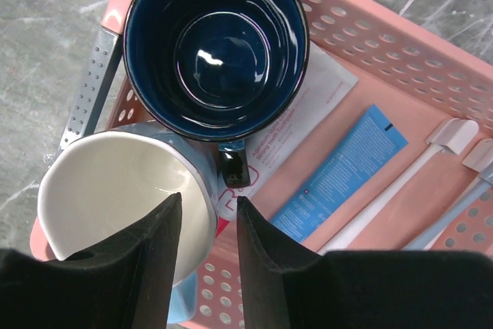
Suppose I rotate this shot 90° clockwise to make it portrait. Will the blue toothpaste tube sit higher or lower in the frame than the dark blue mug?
lower
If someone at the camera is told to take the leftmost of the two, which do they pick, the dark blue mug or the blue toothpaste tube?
the dark blue mug
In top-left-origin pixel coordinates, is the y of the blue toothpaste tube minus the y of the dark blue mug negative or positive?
positive
